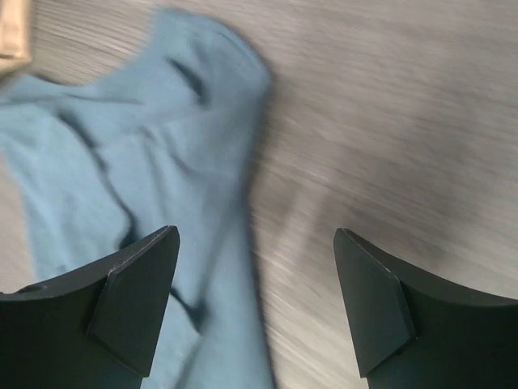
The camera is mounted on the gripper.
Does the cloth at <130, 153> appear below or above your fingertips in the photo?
Above.
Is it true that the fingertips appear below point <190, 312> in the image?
No.
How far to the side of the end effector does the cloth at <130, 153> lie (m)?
Left by 0.085 m.
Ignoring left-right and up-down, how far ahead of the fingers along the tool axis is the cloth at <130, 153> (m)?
0.075 m.
